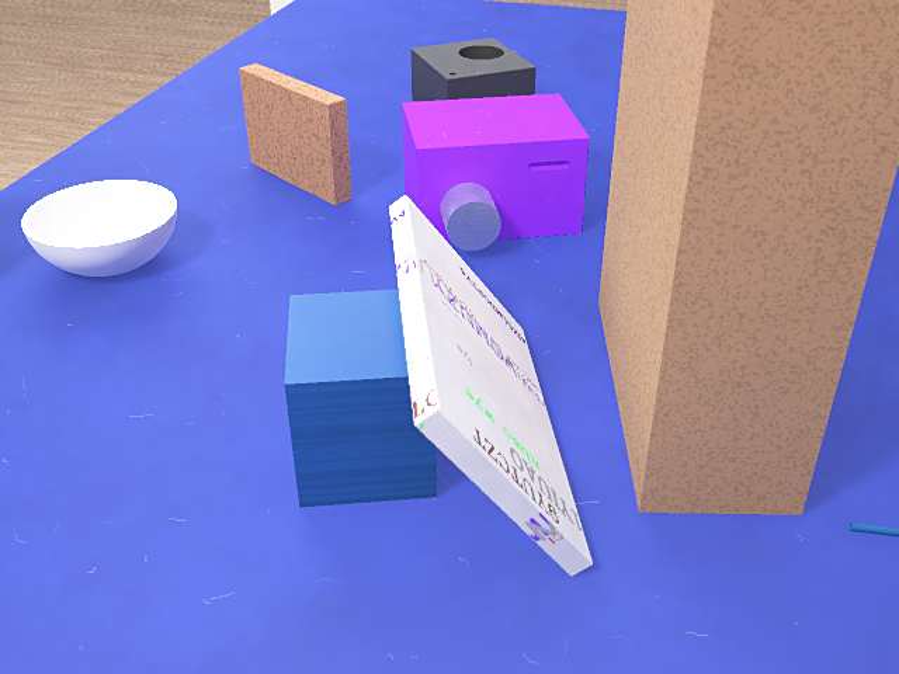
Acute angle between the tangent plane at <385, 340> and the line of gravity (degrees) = 90
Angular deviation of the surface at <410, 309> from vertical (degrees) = 54
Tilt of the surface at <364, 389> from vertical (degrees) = 0
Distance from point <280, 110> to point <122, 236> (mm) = 136
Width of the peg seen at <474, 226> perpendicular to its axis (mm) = 33
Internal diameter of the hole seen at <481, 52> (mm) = 36
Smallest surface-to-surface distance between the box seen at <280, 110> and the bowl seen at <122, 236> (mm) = 99
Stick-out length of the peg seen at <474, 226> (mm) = 26
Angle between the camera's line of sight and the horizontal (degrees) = 34
